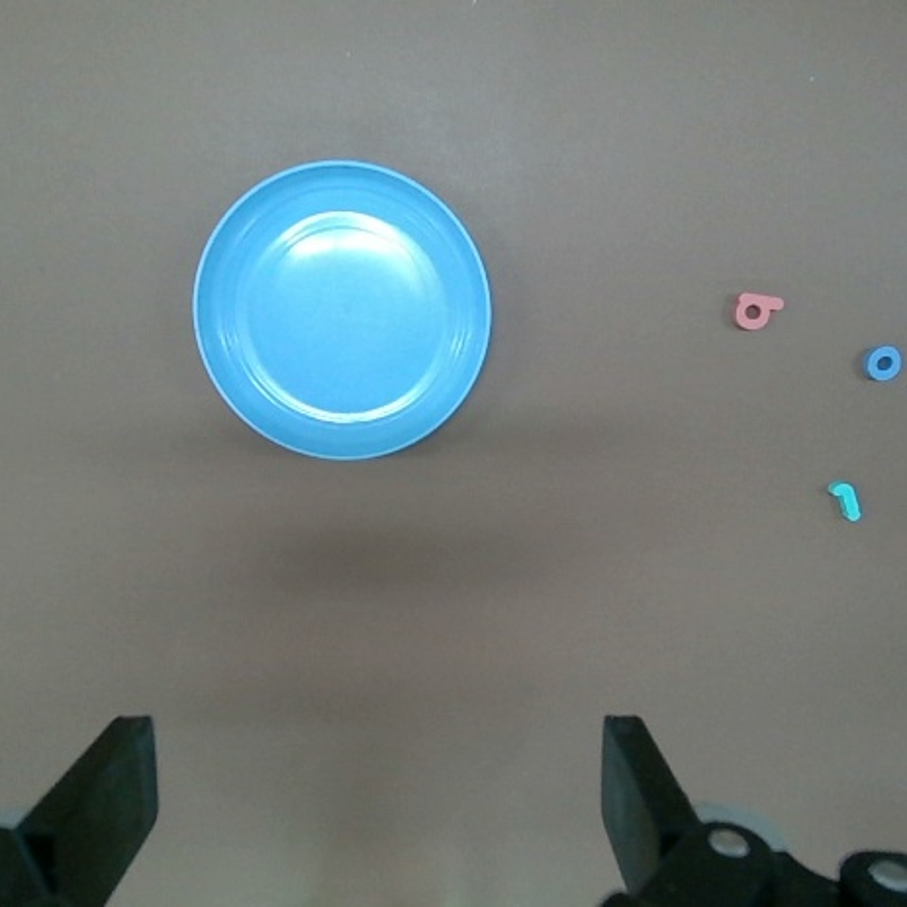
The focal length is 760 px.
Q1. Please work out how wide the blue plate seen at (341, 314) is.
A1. 0.196 m

